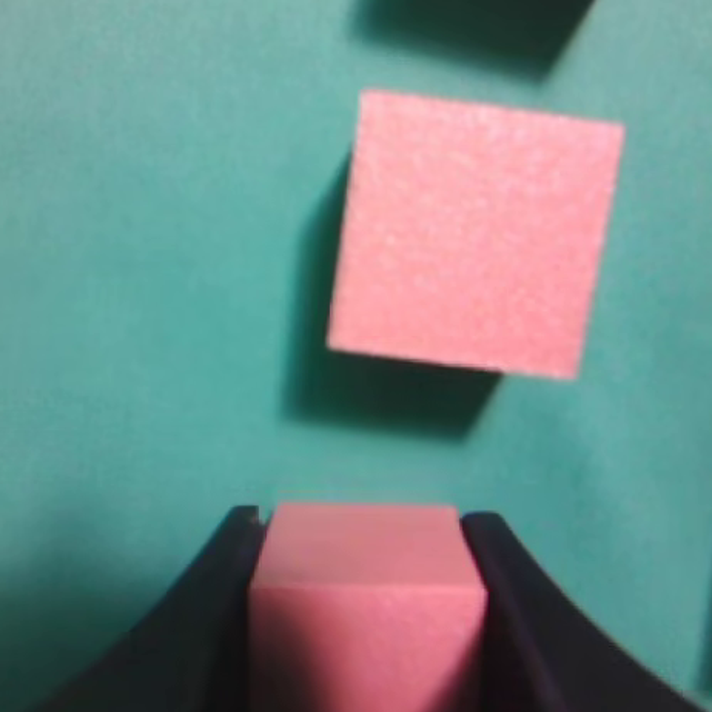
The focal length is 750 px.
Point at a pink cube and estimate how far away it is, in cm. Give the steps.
Location: (369, 600)
Opposite edges: (250, 621), (481, 621)
Size in pixels = 481 − 250 = 231 px
Physical size ≈ 2.8 cm
Depth = focal length × physical size ÷ size in pixels = 750 × 2.8 ÷ 231 = 9.1 cm
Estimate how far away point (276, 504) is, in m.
0.125
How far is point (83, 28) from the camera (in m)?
0.113
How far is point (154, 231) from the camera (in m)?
0.118
